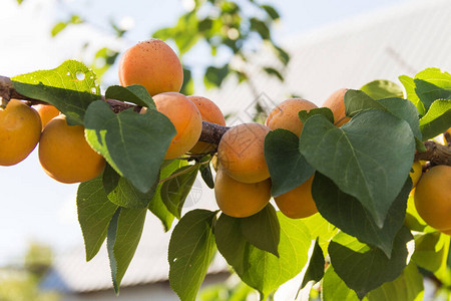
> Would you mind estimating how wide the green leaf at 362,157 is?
The physical width of the green leaf at 362,157 comes out to 71 millimetres.
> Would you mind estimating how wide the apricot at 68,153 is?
The physical width of the apricot at 68,153 comes out to 46 millimetres.
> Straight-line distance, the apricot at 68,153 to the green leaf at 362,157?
The Euclidean distance from the apricot at 68,153 to the green leaf at 362,157 measures 191 millimetres.
